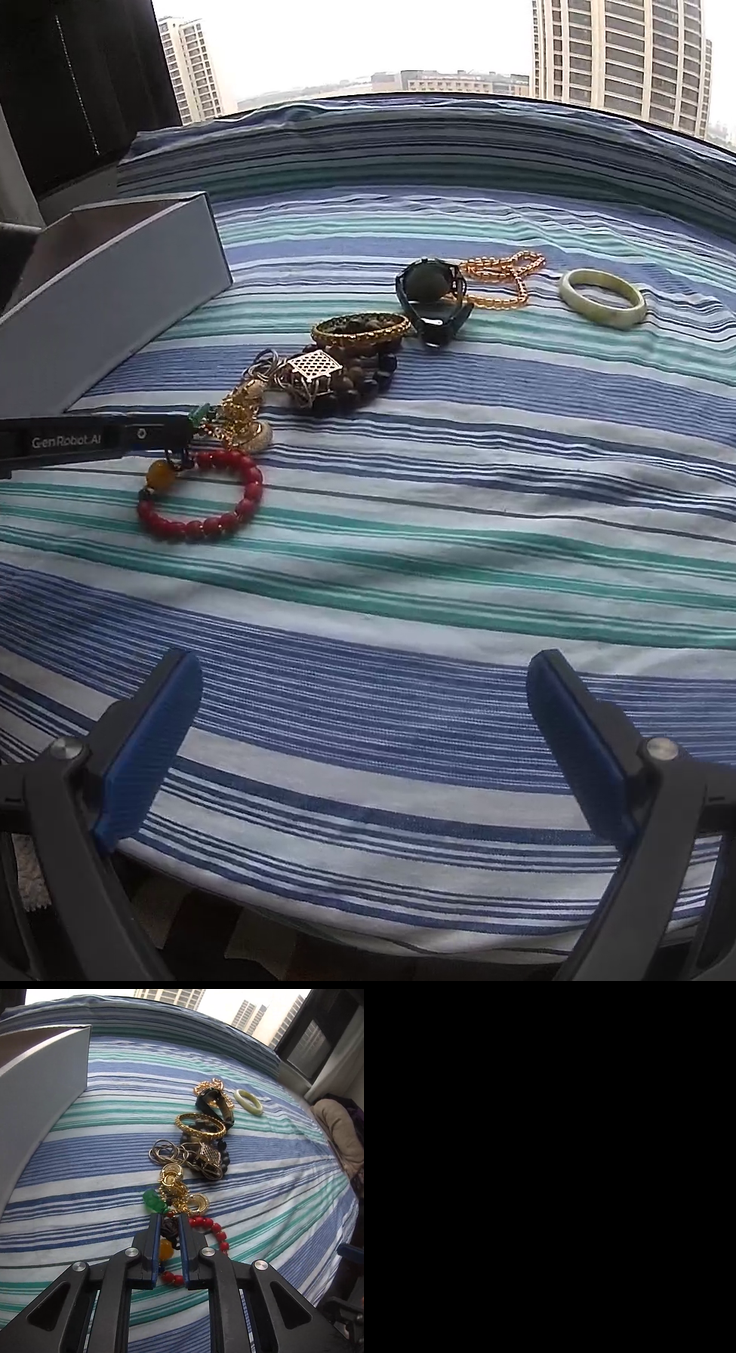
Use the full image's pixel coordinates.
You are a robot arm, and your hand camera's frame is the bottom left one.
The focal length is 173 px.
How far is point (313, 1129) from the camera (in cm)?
49.5
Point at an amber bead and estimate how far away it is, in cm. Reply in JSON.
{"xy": [166, 1249], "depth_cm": 12.6}
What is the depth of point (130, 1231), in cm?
13.8
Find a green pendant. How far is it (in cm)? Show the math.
Position in the image: (152, 1203)
Edges: (145, 1191), (163, 1214)
Size in pixels = √((163 − 145)² + (1214 − 1191)²) = 29 px
Physical size ≈ 2.6 cm
Depth = focal length × physical size / size in pixels = 173 × 2.6 / 29 = 15.5 cm
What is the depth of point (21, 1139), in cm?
11.4
